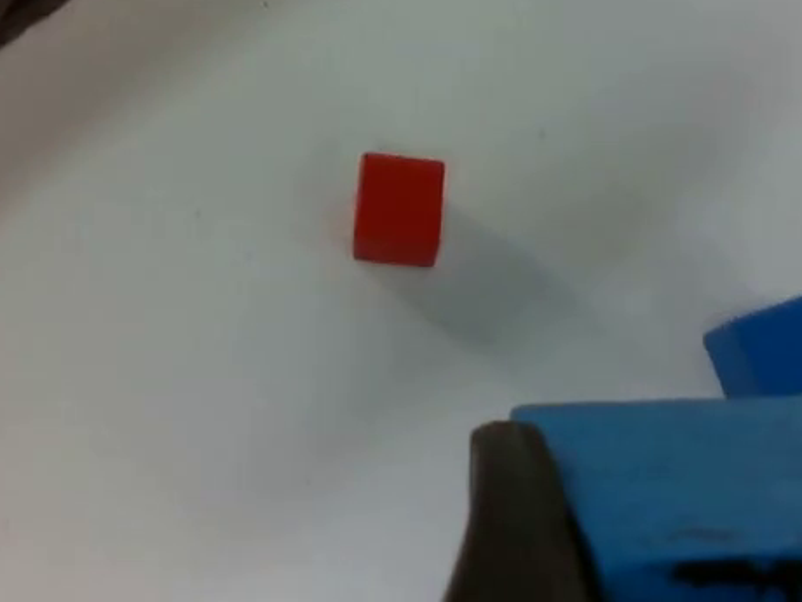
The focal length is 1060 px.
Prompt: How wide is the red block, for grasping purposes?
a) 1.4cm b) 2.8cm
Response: b) 2.8cm

